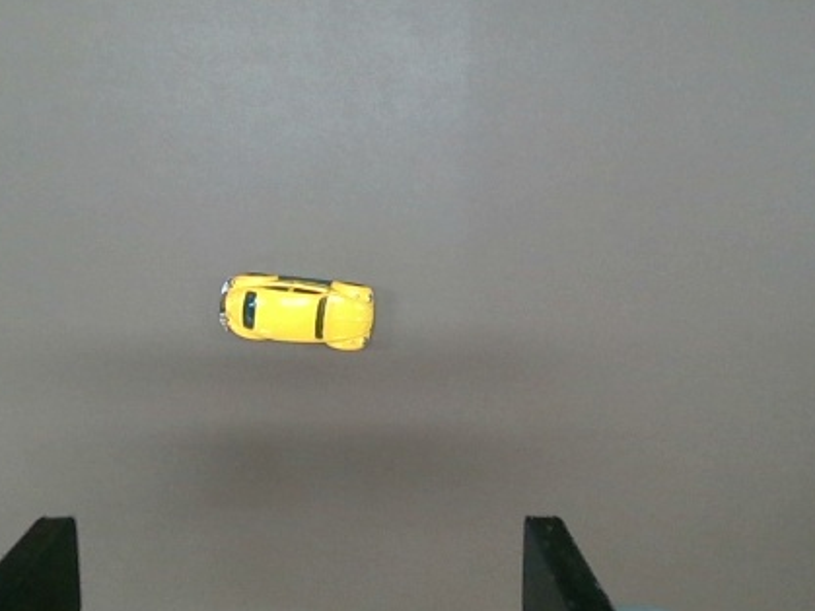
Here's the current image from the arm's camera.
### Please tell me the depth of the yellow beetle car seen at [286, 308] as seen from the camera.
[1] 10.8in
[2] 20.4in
2

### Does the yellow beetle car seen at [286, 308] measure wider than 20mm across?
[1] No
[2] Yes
2

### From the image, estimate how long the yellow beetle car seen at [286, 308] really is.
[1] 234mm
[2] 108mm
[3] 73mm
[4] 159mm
2

